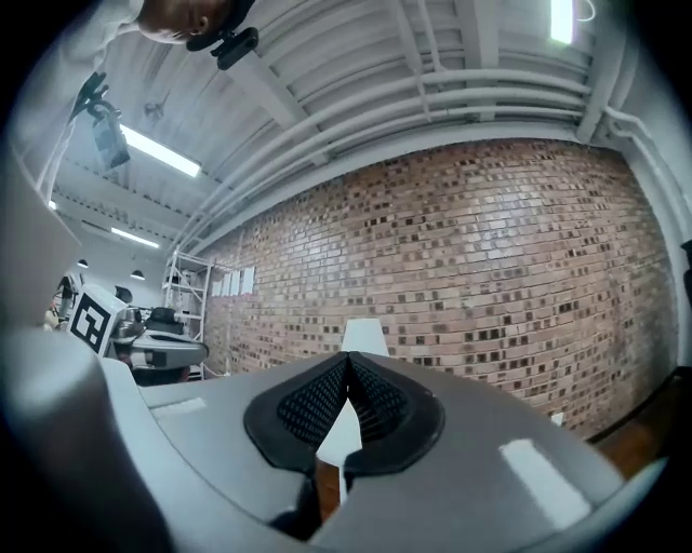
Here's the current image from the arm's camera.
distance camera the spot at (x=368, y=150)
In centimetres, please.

About 136.5 cm.

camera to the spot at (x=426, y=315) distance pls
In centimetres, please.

Around 85.1 cm.

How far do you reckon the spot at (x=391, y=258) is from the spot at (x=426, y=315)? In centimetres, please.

Somewhere around 40.7 cm.

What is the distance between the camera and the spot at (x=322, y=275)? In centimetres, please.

Close to 122.5 cm.

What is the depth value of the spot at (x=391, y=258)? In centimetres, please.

I'd say 102.1 cm.

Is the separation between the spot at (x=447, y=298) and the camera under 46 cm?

no

